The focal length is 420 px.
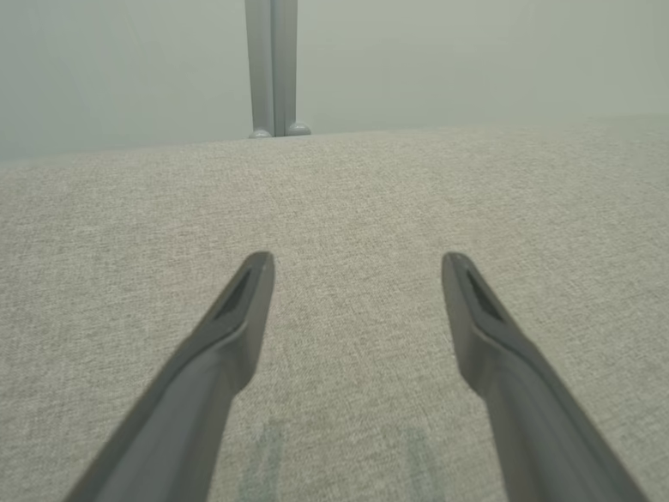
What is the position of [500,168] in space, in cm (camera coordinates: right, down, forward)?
(12.5, -6.2, 30.3)

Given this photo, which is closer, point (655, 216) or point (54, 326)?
point (54, 326)

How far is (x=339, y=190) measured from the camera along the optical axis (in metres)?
0.26

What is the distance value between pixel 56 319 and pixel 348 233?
5.45 inches

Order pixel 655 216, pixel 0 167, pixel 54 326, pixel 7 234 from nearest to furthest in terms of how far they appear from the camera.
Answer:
1. pixel 54 326
2. pixel 7 234
3. pixel 655 216
4. pixel 0 167

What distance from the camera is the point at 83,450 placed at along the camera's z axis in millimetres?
132

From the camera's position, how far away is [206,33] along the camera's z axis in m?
0.54

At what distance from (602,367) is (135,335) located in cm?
19.0

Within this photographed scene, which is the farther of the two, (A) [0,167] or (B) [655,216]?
(A) [0,167]

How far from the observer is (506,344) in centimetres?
7.4

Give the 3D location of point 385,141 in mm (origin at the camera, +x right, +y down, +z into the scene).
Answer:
(45, -94, 346)

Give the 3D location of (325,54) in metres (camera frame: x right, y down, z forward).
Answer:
(-0.011, -0.299, 0.615)

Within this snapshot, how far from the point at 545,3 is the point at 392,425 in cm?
78.7

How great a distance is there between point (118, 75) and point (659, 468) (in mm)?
643

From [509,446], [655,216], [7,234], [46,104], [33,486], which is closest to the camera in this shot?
[509,446]

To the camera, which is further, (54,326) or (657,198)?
(657,198)

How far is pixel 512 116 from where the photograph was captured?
0.80 m

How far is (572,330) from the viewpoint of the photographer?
0.18 metres

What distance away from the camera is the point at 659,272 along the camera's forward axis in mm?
215

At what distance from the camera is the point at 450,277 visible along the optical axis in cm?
9.6

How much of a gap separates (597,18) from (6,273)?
92.7 centimetres

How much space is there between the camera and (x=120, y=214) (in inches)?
9.05

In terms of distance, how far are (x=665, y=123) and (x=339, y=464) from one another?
0.54m
